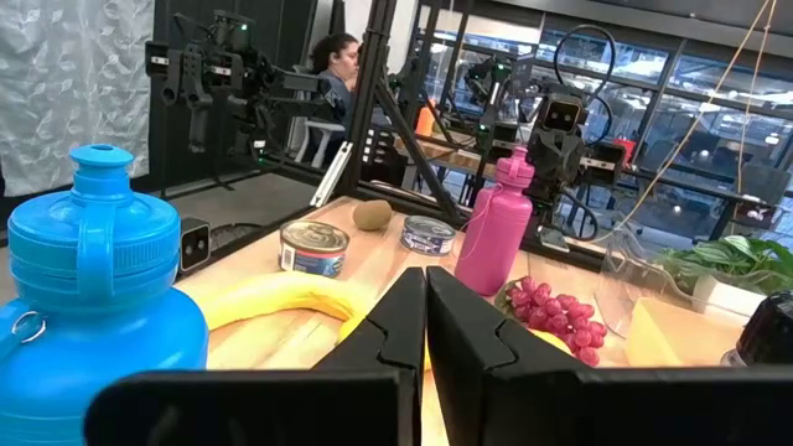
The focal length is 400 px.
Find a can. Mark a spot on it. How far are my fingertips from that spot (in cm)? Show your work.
Where the fingertips would meet: at (432, 288), depth ≈ 10.9 cm
Can: at (315, 242), depth ≈ 48.2 cm
Ahead = object depth − fingertip depth = 48.2 − 10.9 = 37.3 cm
Right of the fingertips ≈ -10.3 cm
Down from the fingertips ≈ 0.8 cm
Straight-line distance = √(ahead² + right² + down²) = √(37.3² + (-10.3)² + 0.8²) = 38.7 cm
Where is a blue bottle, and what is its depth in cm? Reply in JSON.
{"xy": [100, 323], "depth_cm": 13.9}
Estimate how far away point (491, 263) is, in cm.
52.5
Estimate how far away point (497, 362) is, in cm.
6.0
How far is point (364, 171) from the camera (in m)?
0.868
